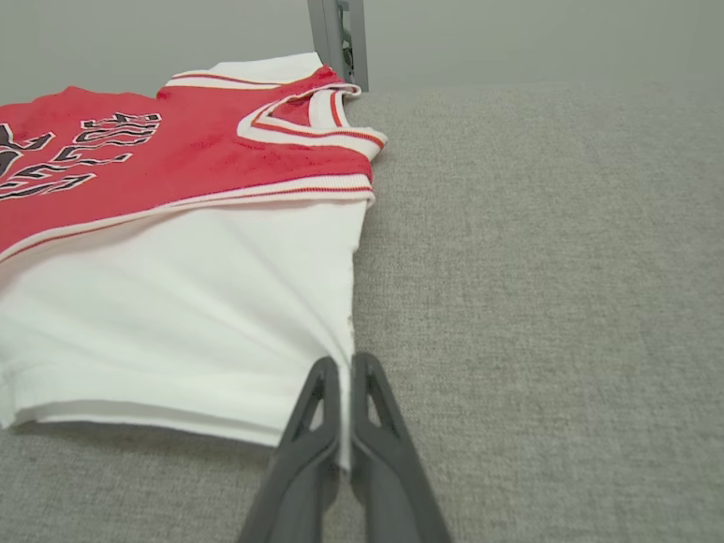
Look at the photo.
Of pixel <608, 515> and pixel <121, 338>, the lower depth value goes to pixel <608, 515>.
Of pixel <343, 257> and pixel <121, 181>, the one farther from the camera is pixel <121, 181>.
In the real scene, the white sleeve @ <189, 320> and pixel <121, 181> are separated by 11.1 centimetres, point to point.
